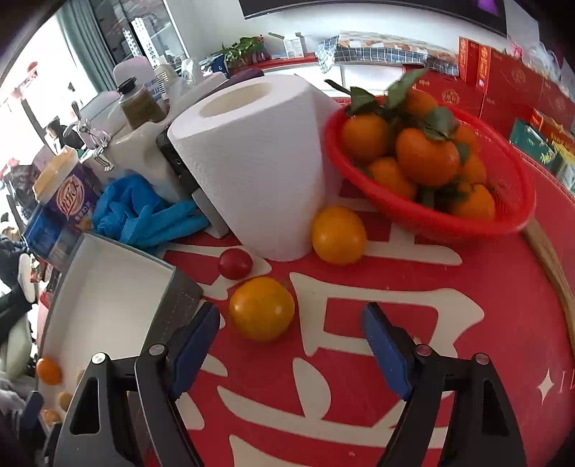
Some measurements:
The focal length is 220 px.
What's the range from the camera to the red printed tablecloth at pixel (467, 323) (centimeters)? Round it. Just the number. 10
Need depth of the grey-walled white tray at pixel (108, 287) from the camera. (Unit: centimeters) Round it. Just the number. 18
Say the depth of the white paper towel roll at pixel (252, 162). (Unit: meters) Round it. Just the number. 0.10
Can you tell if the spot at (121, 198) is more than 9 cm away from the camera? yes
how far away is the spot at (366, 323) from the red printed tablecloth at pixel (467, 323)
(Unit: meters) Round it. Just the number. 0.07
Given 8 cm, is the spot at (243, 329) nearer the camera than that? no
